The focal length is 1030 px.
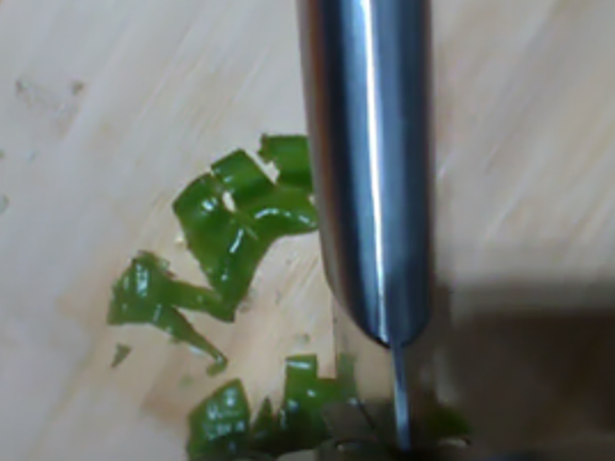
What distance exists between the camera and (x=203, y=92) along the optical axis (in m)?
0.28

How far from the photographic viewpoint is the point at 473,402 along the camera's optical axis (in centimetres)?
28.9

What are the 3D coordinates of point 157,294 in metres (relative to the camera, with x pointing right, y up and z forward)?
(-0.041, -0.018, 0.285)

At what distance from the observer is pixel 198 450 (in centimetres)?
28.5

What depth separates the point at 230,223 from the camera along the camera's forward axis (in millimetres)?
280

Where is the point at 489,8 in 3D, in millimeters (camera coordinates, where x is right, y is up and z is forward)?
(49, 60, 286)

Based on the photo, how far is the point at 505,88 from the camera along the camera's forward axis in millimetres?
286

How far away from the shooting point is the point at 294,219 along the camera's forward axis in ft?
0.92

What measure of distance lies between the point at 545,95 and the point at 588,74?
12 mm

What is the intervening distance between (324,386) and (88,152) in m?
0.09

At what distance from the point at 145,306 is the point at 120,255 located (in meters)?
0.02

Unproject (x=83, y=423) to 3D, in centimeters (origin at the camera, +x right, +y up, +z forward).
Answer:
(-6.2, -5.4, 28.7)

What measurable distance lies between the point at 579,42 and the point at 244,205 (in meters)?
0.10

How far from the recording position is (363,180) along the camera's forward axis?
6.28 inches

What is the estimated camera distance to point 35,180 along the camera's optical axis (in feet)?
0.94

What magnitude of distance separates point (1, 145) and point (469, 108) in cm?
13.0

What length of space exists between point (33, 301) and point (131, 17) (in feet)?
0.28

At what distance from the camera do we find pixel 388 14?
155mm
